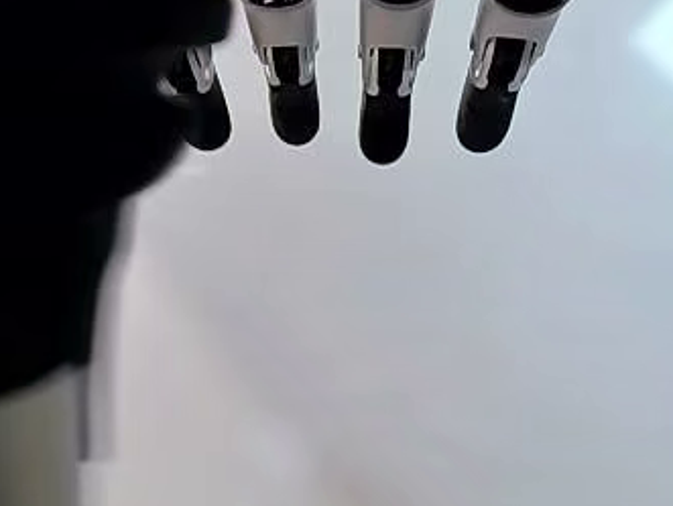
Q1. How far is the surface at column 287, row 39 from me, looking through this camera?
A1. The depth is 179 mm.

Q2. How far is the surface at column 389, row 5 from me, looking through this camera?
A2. The depth is 173 mm.

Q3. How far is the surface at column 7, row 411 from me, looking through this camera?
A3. The depth is 75 mm.

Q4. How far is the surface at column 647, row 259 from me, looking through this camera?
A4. The depth is 977 mm.

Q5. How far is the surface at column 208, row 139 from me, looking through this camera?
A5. The depth is 194 mm.

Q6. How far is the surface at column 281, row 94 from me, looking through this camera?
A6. The depth is 198 mm.

